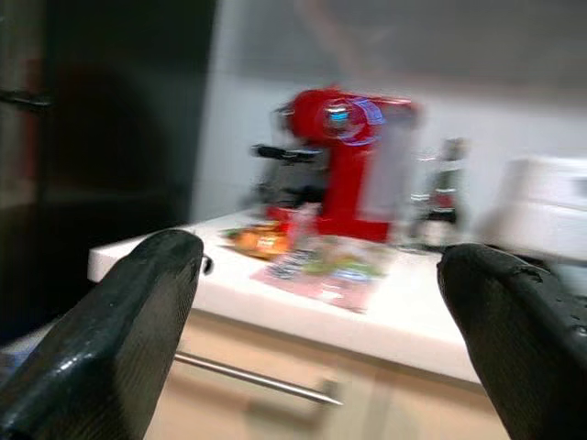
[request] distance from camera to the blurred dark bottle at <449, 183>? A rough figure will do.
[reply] Approximately 77 cm.
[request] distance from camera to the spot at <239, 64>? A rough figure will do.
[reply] Approximately 90 cm.
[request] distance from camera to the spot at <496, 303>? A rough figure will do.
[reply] Approximately 8 cm.
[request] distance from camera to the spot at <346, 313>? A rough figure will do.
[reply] Approximately 37 cm.
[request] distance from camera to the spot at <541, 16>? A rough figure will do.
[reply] Approximately 82 cm.
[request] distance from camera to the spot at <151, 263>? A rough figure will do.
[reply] Approximately 7 cm.
